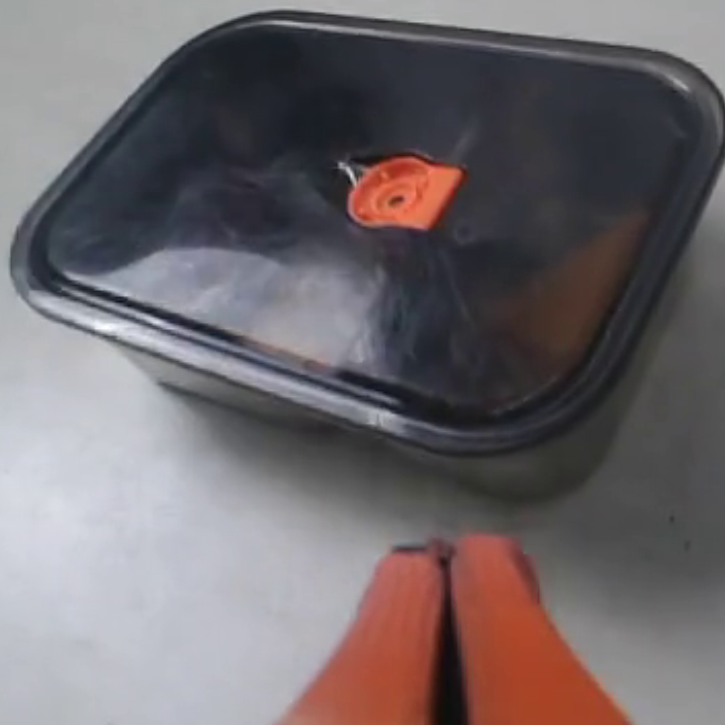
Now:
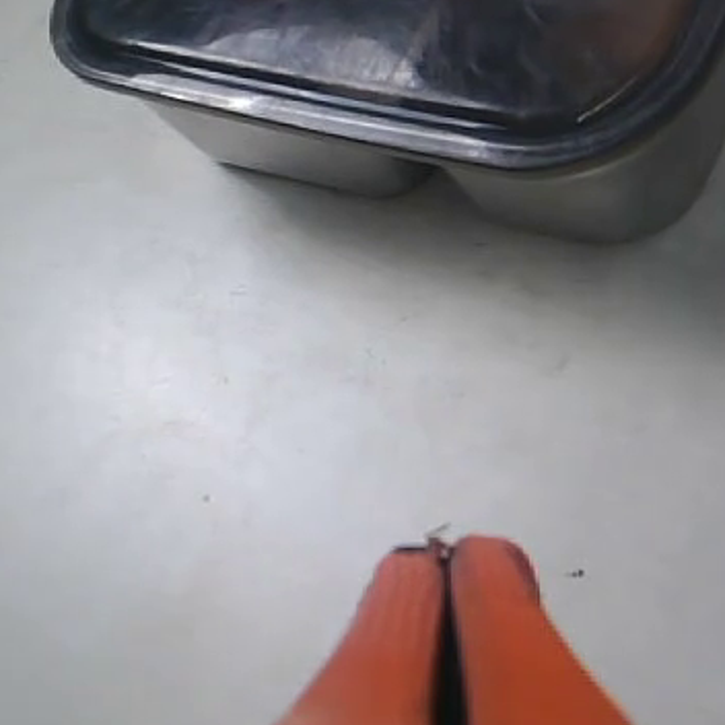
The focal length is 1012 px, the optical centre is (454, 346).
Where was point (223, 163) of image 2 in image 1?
[159, 382]
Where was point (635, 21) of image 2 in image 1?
[554, 330]
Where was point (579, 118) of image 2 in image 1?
[503, 410]
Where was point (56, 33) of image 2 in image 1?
[15, 263]
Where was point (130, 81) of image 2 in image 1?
[84, 321]
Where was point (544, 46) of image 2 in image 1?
[474, 341]
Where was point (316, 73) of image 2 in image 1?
[262, 336]
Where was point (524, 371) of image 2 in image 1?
hidden
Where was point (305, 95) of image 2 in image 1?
[251, 356]
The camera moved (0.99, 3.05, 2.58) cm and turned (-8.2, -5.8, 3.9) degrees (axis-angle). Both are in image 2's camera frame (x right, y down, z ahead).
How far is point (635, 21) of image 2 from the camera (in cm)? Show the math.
Same point in image 1: (554, 330)
Lens distortion: small
With the camera's turn undone = (554, 330) rotated by (8.2, 5.8, -3.9) degrees = (655, 172)
Parallax in y = 172 - 21 = 151 px
Pixels from centre = 172 - 346 = -174 px
Depth = (focal length * move down - pixels from centre * move ahead) / parallax = (1012 * 3.05 - (-174) * 2.58) / 151 = (3086.6 - (-448.92)) / 151 = 3535.52 / 151 = 23.4 cm
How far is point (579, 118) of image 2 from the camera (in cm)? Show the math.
Same point in image 1: (503, 410)
Lens distortion: small
With the camera's turn undone = (503, 410) rotated by (8.2, 5.8, -3.9) degrees = (606, 258)
Parallax in y = 258 - 118 = 140 px
Pixels from centre = 258 - 346 = -88 px
Depth = (focal length * move down - pixels from centre * move ahead) / parallax = (1012 * 3.05 - (-88) * 2.58) / 140 = (3086.6 - (-227.04)) / 140 = 3313.64 / 140 = 23.7 cm
